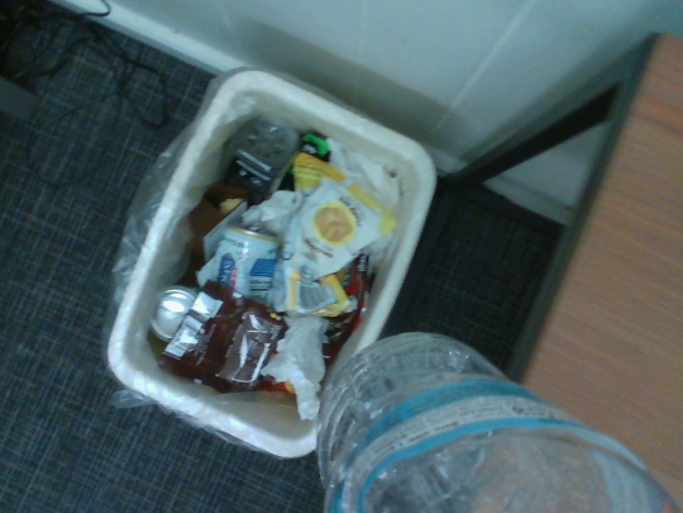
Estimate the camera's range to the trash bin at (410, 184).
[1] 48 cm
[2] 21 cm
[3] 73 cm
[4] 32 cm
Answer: 3
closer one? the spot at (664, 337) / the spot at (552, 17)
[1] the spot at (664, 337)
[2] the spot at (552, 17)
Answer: 1
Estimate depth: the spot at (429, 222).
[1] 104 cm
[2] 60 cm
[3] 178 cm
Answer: 1
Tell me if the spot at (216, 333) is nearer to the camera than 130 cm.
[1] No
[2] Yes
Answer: 2
